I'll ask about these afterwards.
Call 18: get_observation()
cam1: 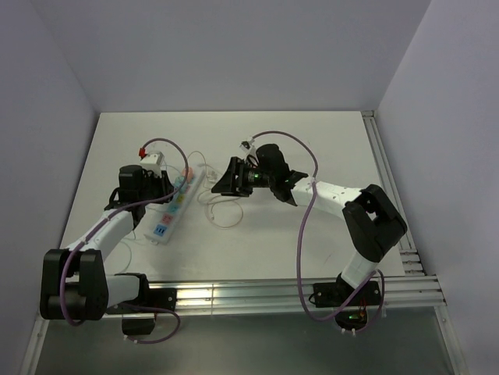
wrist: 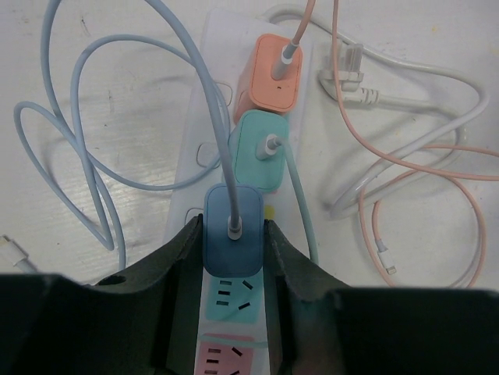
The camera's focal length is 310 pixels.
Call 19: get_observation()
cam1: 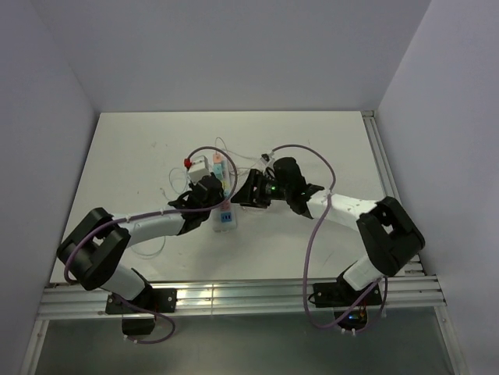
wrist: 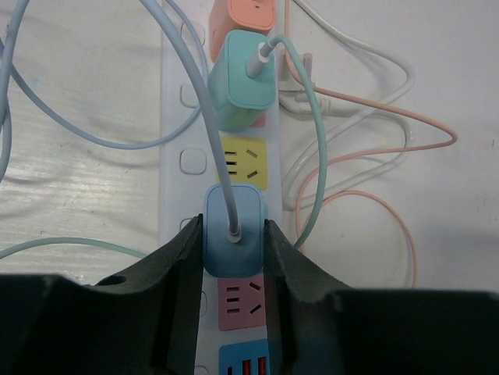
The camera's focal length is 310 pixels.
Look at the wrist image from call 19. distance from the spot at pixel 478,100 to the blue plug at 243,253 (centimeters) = 32.8
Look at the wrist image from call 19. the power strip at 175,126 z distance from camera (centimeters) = 18.8
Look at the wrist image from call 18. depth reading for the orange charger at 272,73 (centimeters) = 16.2
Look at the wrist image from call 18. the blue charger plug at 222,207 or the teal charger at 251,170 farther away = teal charger
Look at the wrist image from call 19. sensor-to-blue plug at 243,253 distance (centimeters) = 13.6
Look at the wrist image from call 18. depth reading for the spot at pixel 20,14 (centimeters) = 20.4
